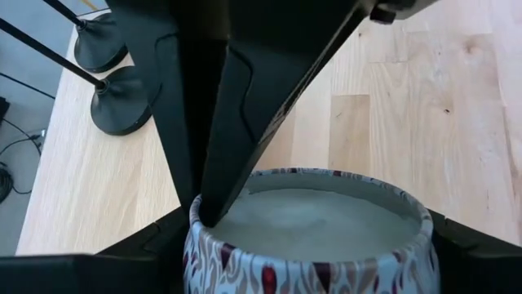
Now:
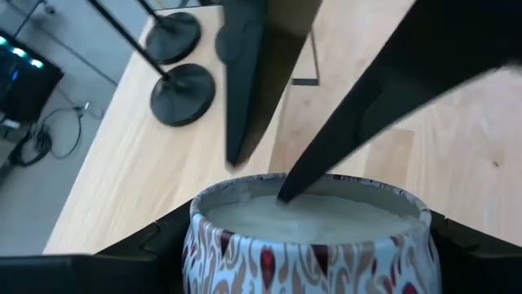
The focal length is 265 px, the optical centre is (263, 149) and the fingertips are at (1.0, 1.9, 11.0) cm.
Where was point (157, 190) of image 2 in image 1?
[115, 205]
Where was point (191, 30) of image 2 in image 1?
[117, 31]
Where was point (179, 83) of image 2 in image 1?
[113, 89]
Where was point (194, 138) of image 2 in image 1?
[144, 143]
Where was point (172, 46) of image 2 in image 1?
[103, 51]
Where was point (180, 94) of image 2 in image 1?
[119, 100]
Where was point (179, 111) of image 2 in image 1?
[122, 118]
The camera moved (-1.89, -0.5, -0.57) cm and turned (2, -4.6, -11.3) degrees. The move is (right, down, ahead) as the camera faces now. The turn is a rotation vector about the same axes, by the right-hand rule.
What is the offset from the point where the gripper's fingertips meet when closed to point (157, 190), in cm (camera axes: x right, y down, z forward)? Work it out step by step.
Match in image 1: (115, 205)
Lens distortion: small
Without the rotation = (115, 205) rotated by (-2, 4.6, 11.3) degrees = (132, 185)
Disparity in x = 132 - 157 = -25 px
Pixels from centre = 132 - 263 = -131 px
Depth = (focal length * move right - pixels from centre * move ahead) / disparity = (265 * (-1.89) - (-131) * (-0.57)) / (-25) = (-500.85 - 74.67) / (-25) = -575.52 / (-25) = 23.0 cm
Right of the camera = (x - centre x) * depth / focal length = (157 - 263) * 23.0 / 265 = -9.2 cm
Down from the camera = (y - centre y) * depth / focal length = (190 - 149) * 23.0 / 265 = 3.6 cm
Offset = (right, down, depth) - fingertips = (-9.2, 3.6, 23.0) - (1.0, 1.9, 11.0) = (-10.2, 1.7, 12.0) cm
Would the fingertips close on that exact spot? no
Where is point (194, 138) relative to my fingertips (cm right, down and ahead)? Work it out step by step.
Match in image 1: (144, 143)
Lens distortion: small
Without the rotation = (144, 143) rotated by (-2, 4.6, 11.3) degrees = (171, 132)
Disparity in x = 171 - 194 = -23 px
Pixels from centre = 171 - 263 = -92 px
Depth = (focal length * move right - pixels from centre * move ahead) / disparity = (265 * (-1.89) - (-92) * (-0.57)) / (-23) = (-500.85 - 52.44) / (-23) = -553.29 / (-23) = 24.1 cm
Right of the camera = (x - centre x) * depth / focal length = (194 - 263) * 24.1 / 265 = -6.3 cm
Down from the camera = (y - centre y) * depth / focal length = (138 - 149) * 24.1 / 265 = -1.0 cm
Offset = (right, down, depth) - fingertips = (-6.3, -1.0, 24.1) - (1.0, 1.9, 11.0) = (-7.3, -2.9, 13.1) cm
Would the fingertips close on that exact spot? no
